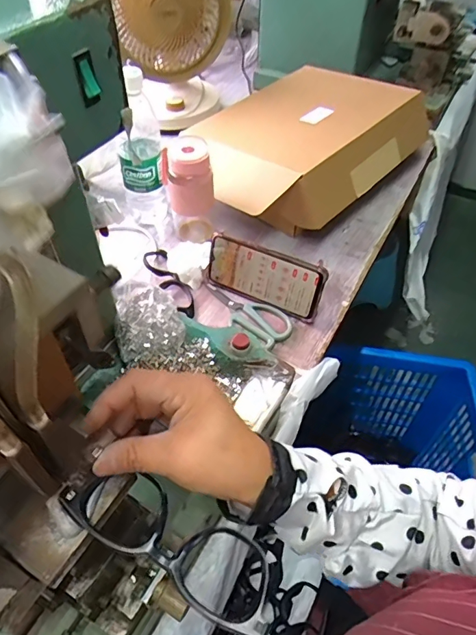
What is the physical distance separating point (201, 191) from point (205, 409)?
0.467 meters

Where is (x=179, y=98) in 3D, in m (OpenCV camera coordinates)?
(-0.119, -0.449, 0.943)

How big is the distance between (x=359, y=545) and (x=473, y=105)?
1.343 m

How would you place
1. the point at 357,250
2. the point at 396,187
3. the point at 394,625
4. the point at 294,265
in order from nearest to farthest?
the point at 394,625 → the point at 294,265 → the point at 357,250 → the point at 396,187

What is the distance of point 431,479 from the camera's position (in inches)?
14.16

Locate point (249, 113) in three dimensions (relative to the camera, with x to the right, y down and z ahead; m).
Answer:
(0.027, -0.477, 1.075)

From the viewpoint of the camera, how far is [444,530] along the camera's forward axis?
329mm

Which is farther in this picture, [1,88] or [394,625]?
[394,625]

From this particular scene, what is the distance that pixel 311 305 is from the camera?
608mm

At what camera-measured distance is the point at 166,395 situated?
0.269 meters

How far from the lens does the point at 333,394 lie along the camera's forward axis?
118.5cm

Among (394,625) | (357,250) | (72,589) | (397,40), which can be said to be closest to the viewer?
(394,625)

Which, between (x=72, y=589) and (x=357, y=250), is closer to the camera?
(x=72, y=589)

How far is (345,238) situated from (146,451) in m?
0.570

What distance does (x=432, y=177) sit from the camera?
93.0 centimetres

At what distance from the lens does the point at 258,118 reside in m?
1.079

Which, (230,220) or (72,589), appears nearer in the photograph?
(72,589)

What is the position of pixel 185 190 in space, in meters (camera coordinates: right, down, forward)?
(-0.077, -0.184, 0.666)

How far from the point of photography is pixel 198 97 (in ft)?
3.223

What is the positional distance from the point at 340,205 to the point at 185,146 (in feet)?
0.943

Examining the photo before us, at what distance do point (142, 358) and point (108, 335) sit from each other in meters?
0.045

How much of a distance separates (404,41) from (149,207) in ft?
2.288

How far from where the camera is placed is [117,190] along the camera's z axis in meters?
0.828
